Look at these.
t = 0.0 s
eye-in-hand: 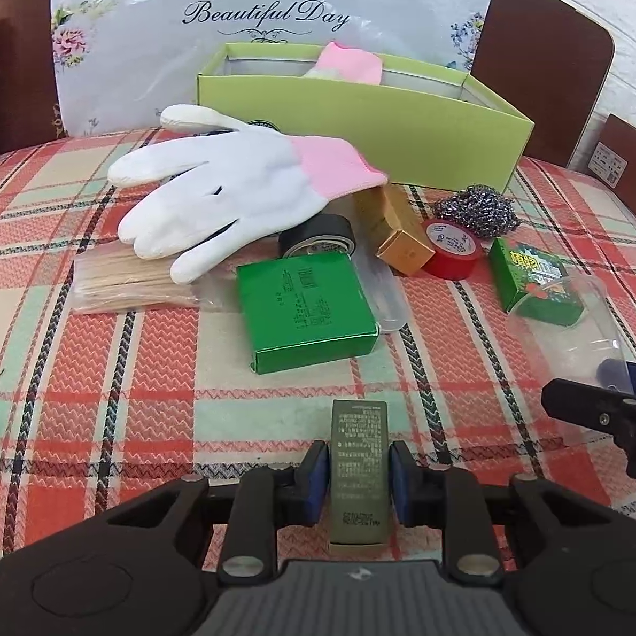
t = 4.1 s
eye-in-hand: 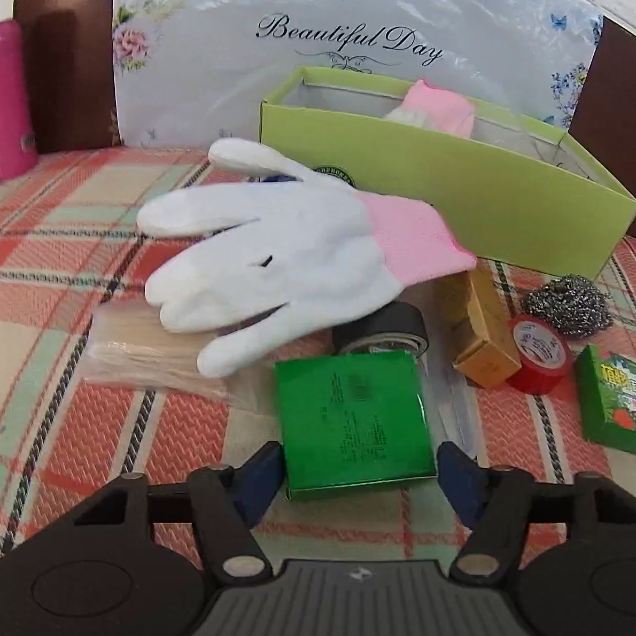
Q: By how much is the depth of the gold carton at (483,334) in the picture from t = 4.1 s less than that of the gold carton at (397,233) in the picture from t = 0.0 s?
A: 4.1 cm
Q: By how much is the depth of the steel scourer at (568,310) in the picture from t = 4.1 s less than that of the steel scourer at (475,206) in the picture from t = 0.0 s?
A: 4.8 cm
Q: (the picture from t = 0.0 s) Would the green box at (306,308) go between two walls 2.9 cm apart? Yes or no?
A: no
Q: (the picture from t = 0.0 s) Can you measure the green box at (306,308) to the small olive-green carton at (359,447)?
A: about 8.3 cm
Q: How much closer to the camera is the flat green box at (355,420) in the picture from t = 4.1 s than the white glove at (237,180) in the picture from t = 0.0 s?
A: 3.8 cm
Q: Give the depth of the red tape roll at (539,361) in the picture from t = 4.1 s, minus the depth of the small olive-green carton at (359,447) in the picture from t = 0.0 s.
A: 6.3 cm
